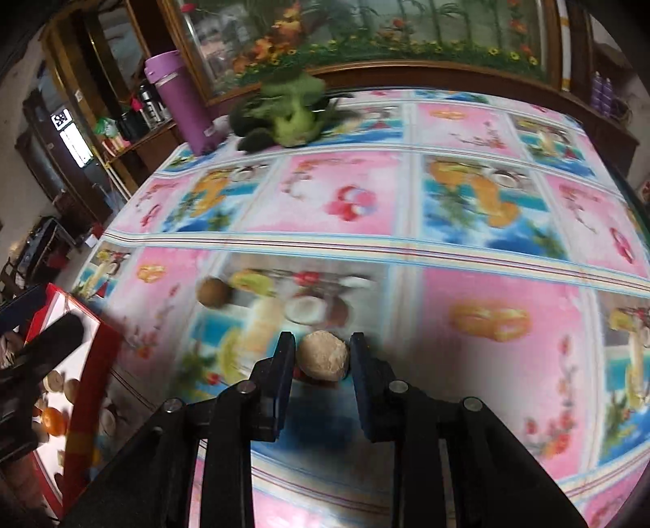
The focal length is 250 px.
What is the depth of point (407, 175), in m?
0.202
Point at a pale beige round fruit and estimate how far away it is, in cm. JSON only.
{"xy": [323, 360], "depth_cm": 11.1}
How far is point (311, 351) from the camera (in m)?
0.114
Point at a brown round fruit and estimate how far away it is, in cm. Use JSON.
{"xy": [212, 291], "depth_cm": 15.4}
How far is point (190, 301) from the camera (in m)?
0.175
